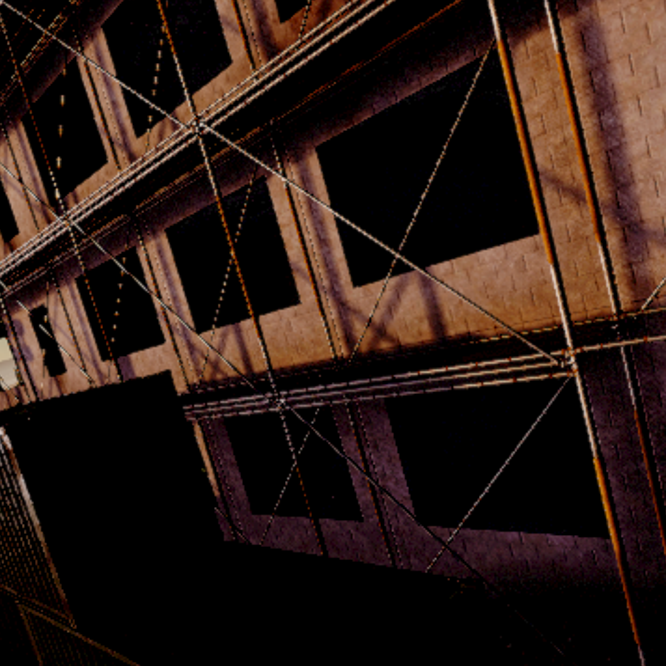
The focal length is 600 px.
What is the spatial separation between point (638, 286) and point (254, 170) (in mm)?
5727

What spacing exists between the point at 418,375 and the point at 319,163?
394 cm

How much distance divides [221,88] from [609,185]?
617 centimetres

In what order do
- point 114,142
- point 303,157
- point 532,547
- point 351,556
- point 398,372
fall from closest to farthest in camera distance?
point 398,372 < point 532,547 < point 303,157 < point 351,556 < point 114,142

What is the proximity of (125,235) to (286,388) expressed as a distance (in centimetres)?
604

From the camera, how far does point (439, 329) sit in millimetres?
8937

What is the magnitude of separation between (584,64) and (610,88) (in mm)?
391

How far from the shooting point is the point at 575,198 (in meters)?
7.62

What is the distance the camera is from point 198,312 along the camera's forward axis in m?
12.2

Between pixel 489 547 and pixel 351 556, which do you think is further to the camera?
pixel 351 556

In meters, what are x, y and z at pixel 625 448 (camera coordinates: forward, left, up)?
(7.87, -3.47, -1.46)

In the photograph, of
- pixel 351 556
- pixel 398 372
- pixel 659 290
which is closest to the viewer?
pixel 659 290

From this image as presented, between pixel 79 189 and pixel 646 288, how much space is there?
11323mm

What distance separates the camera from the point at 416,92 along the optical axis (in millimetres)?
8443

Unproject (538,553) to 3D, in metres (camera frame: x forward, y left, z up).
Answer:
(8.81, -2.83, -3.17)

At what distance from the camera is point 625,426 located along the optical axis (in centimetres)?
782

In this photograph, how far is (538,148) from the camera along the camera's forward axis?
774cm

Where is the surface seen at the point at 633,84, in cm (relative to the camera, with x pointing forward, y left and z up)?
(711, -299, 250)

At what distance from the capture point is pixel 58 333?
15.5m

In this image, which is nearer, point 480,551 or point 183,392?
point 480,551

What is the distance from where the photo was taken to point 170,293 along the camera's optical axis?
12.3 metres

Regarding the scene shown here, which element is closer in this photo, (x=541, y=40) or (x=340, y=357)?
(x=541, y=40)

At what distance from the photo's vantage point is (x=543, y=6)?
7416 mm
